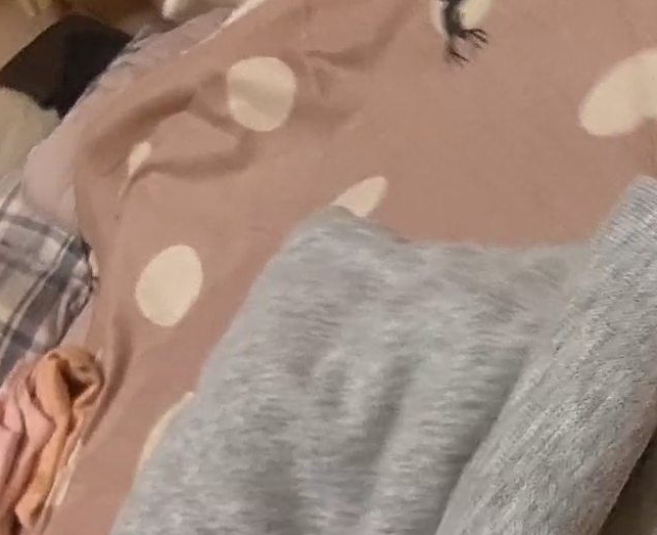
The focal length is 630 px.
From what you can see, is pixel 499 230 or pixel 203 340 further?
pixel 203 340

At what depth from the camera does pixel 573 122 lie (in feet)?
0.968

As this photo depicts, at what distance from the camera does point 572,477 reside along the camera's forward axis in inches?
2.99

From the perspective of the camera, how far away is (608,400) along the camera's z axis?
0.078 metres

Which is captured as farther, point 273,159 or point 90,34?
point 90,34

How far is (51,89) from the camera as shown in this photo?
1.252m

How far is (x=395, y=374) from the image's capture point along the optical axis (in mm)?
146

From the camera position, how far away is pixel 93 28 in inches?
55.26

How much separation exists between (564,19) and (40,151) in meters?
0.904

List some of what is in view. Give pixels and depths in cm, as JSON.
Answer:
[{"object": "peach-pink garment", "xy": [39, 418], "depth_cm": 47.8}]

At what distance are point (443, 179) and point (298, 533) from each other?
22.1 cm

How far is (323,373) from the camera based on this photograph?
16.1cm

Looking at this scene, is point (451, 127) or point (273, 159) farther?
point (273, 159)

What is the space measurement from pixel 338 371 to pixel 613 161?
0.158 metres

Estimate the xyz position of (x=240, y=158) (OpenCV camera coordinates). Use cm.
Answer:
(-7.5, -9.1, 51.6)

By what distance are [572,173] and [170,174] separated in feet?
1.255

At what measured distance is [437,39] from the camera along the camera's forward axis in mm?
430

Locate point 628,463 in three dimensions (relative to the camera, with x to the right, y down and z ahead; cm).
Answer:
(4.1, 2.6, 7.6)
